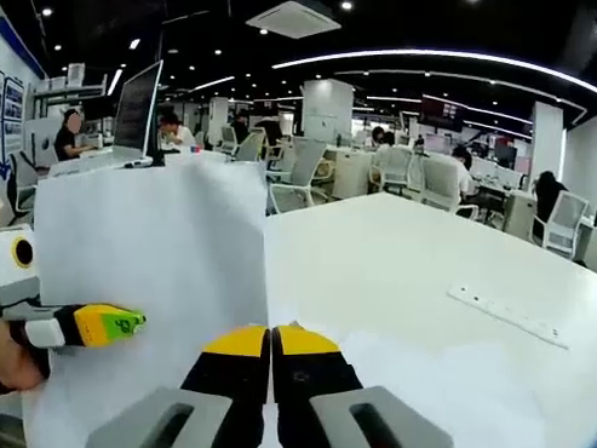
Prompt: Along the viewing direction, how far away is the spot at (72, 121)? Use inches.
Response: 82.1 inches.

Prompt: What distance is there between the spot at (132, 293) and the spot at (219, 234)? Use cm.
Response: 8.1 centimetres.

